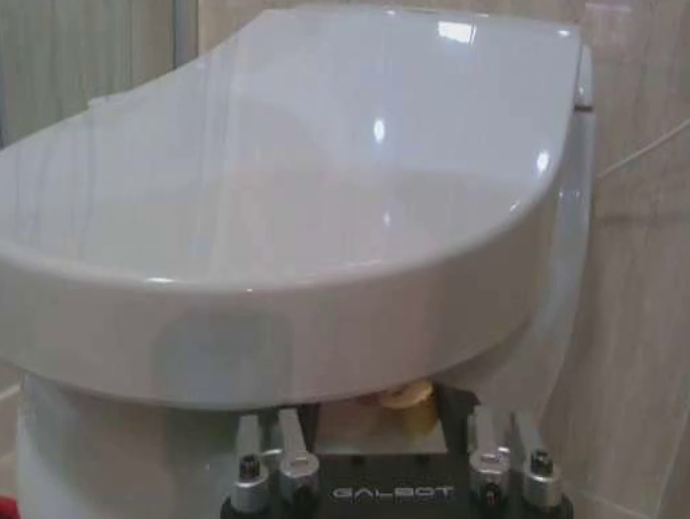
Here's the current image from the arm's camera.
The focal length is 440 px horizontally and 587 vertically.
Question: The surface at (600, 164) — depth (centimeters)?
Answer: 67.7 centimeters.

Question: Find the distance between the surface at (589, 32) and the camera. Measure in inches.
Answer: 26.2 inches.

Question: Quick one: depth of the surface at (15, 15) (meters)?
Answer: 0.712 meters.

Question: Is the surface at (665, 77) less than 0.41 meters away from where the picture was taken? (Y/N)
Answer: N.

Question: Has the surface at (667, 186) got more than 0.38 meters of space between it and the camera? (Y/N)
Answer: Y.

